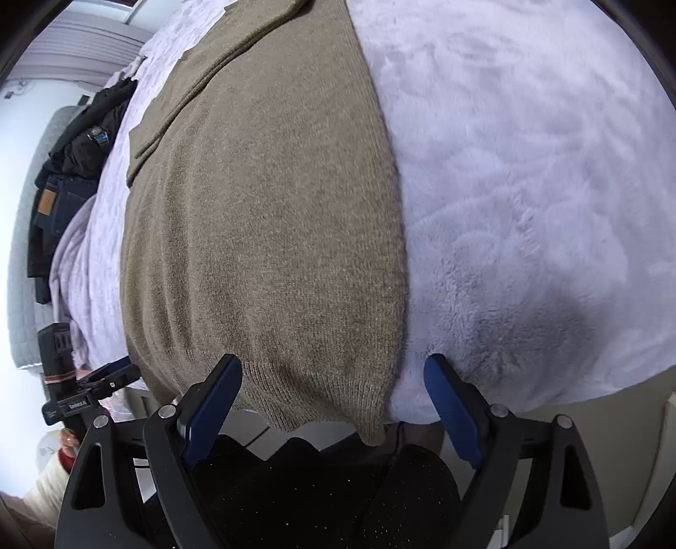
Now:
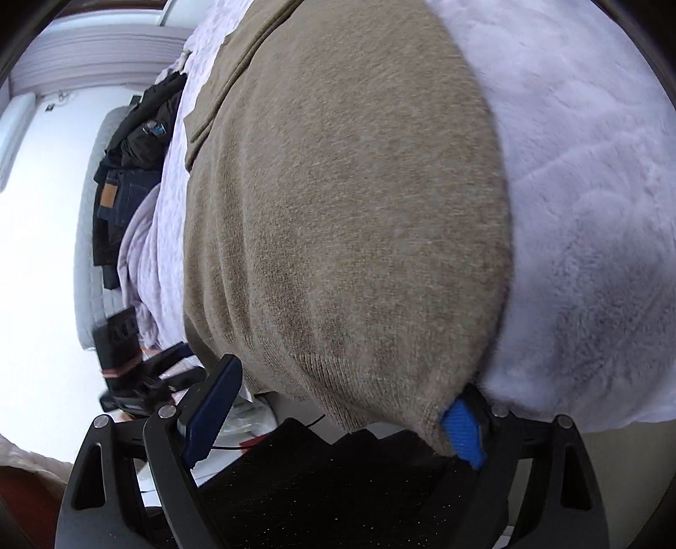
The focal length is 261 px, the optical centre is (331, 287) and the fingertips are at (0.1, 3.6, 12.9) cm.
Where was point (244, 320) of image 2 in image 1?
[185, 335]
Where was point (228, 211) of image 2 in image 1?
[173, 234]
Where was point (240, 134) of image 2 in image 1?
[187, 162]
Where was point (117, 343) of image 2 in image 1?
[59, 350]
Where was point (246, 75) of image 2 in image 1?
[198, 100]
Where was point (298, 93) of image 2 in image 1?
[247, 135]
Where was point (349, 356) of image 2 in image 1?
[282, 361]
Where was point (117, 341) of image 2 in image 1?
[59, 349]
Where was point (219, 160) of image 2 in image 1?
[166, 184]
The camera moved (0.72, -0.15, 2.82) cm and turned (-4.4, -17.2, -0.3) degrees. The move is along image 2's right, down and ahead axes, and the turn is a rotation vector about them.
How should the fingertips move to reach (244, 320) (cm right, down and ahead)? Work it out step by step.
Match in image 1: (185, 335)
Lens distortion: too large to triangulate
Estimated depth ≈ 18.7 cm
Right of the camera ≈ -6.6 cm
Down from the camera ≈ 2.5 cm
From the fingertips = (right, down, depth) - fingertips = (-6.6, 2.5, 18.7) - (0.1, 3.6, 12.9) = (-6.7, -1.1, 5.8) cm
Would the fingertips close on that exact spot? no
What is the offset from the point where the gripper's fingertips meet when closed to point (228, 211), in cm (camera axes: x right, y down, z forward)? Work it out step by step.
Match in image 1: (173, 234)
Lens distortion: too large to triangulate
Estimated depth ≈ 17.9 cm
Right of the camera ≈ -7.8 cm
Down from the camera ≈ -5.7 cm
From the fingertips = (right, down, depth) - fingertips = (-7.8, -5.7, 17.9) - (0.1, 3.6, 12.9) = (-7.9, -9.3, 5.0) cm
Would the fingertips close on that exact spot? no
